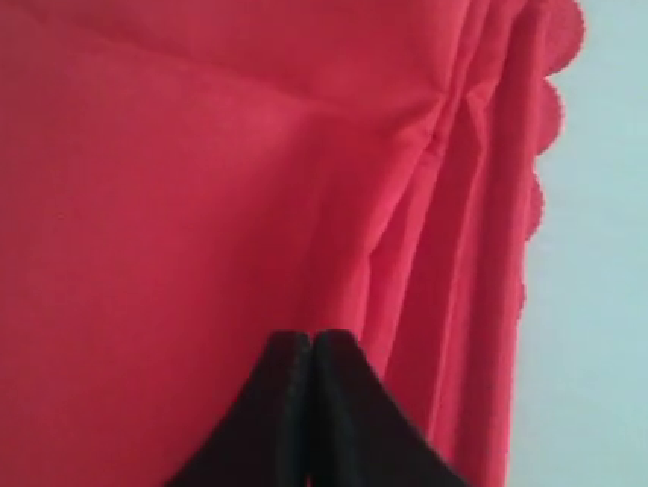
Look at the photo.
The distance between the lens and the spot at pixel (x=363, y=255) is 11.3 inches.
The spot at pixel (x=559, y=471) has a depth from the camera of 11.2 inches.
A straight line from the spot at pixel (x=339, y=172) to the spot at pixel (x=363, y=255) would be 1.3 inches long.
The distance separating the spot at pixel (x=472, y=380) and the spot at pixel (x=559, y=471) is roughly 1.8 inches.
